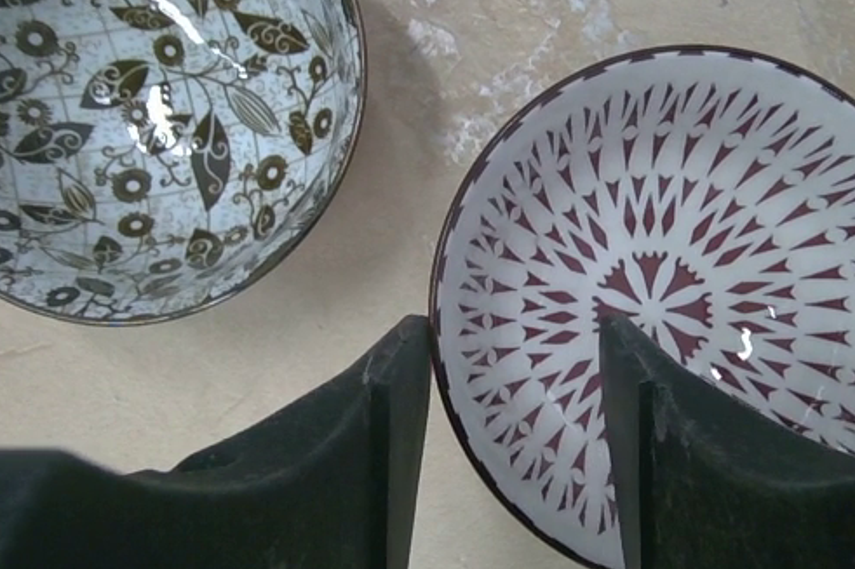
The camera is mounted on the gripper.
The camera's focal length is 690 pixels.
[request] In a selfie-style mirrored version of this photo, is the pink-patterned bowl near x=706, y=192 on the right side?
[reply] No
[request] To slide the pink-patterned bowl near x=706, y=192 away from the centre of the photo, which side of it should I push, right or left?
[reply] Left
[request] If the robot grabbed at the view's centre and missed the brown-white lattice bowl near x=155, y=42, on which side of the brown-white lattice bowl near x=155, y=42 did that attempt land, right or left?
[reply] Right
